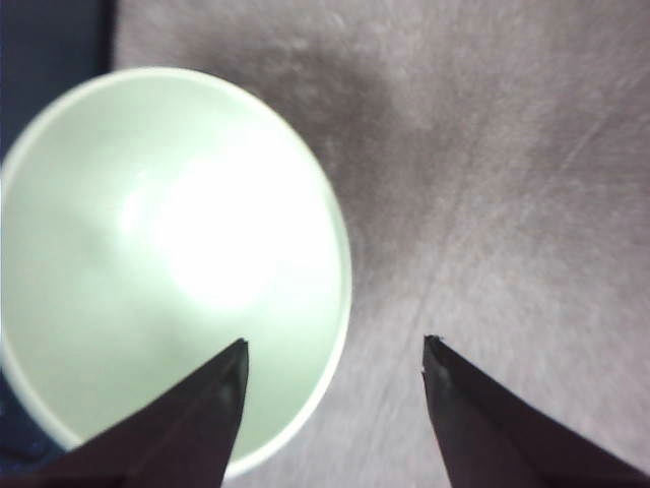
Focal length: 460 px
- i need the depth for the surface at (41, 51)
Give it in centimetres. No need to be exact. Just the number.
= 21
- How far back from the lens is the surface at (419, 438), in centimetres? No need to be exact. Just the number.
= 19
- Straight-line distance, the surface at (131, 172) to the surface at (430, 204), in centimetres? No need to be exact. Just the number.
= 13
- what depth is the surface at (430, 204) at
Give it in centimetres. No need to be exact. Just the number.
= 18
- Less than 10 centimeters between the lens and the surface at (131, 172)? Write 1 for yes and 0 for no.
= 0
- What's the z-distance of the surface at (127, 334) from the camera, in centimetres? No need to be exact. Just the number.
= 21
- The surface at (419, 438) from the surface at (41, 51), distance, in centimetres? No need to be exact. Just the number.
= 24
